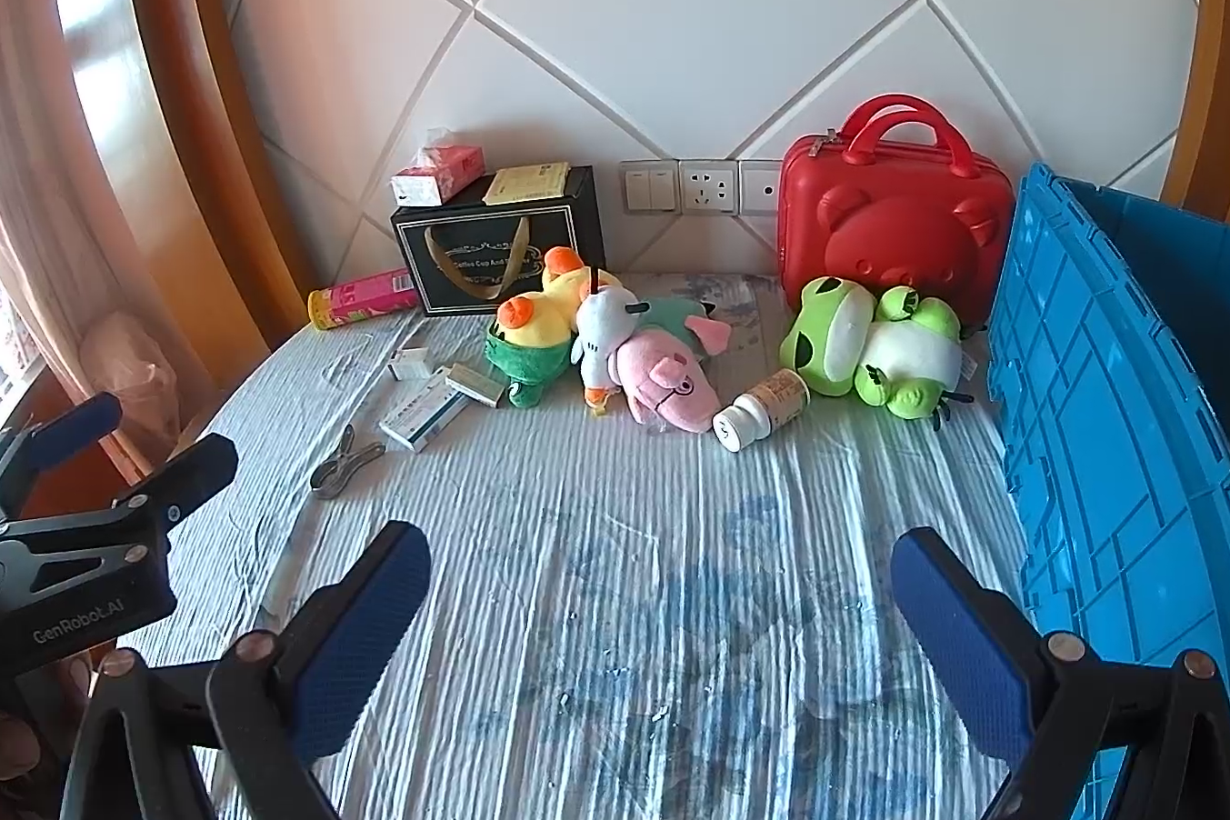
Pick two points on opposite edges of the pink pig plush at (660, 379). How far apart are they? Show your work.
Real size ≈ 11.9 cm
Edge pixels: (634, 335), (691, 432)
Size in the image = √((691 - 634)² + (432 - 335)²) = 113 px
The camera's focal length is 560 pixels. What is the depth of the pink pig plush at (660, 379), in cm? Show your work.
Depth = focal length · real size / size in the image = 560 · 11.9 / 113 = 59.0 cm
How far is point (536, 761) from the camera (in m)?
0.37
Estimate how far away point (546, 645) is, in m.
0.45
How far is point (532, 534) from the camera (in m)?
0.54
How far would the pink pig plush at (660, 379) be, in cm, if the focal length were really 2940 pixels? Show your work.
Depth = focal length · real size / size in the image = 2940 · 11.9 / 113 = 309.6 cm
